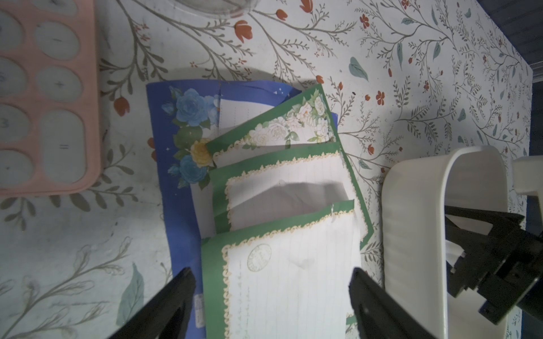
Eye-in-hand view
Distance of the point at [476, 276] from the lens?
~172 mm.

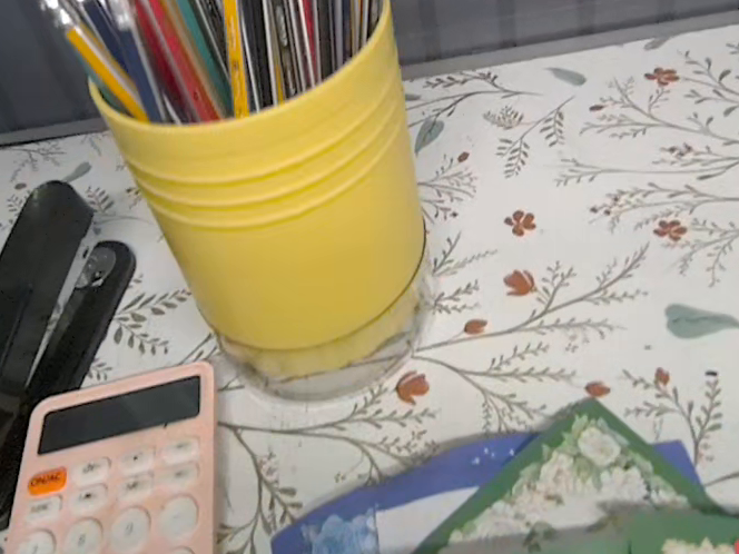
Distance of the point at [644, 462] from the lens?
~301 mm.

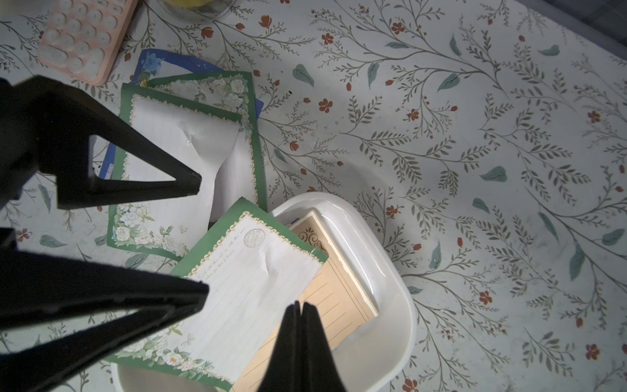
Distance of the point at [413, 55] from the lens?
~276 mm.

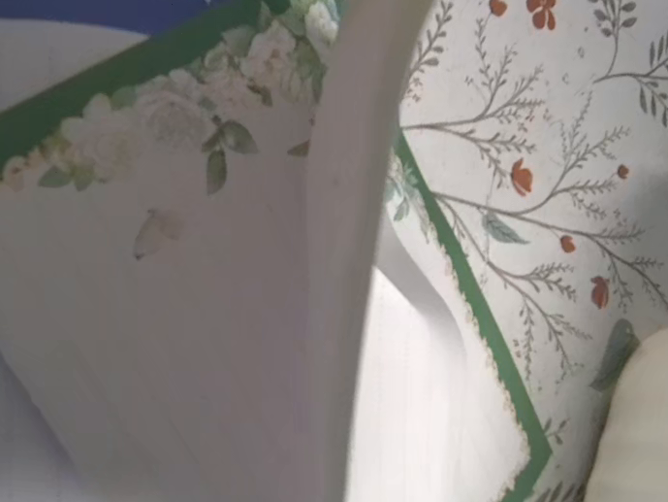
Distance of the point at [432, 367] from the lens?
~186 mm.

